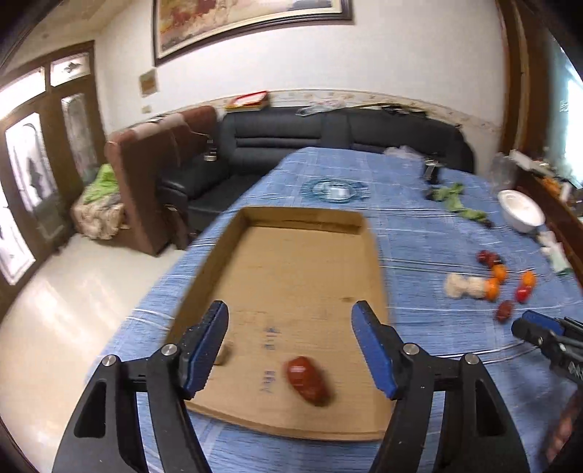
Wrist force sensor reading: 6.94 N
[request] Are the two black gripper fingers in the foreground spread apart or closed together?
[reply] Spread apart
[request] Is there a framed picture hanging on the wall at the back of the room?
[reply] Yes, there is.
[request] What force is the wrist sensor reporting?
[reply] 6.94 N
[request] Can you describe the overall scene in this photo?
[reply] A two-fingered black gripper reaches over a table covered with a blue patterned cloth, where a shallow brown tray holds a dark red, wrinkled item. More small items in red, orange and cream lie on the cloth to the right, near a second dark gripper. Behind the table are a dark sofa, a pale wall with a framed picture, and wood-framed glass on the left.
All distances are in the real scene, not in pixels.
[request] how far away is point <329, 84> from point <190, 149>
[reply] 111 cm
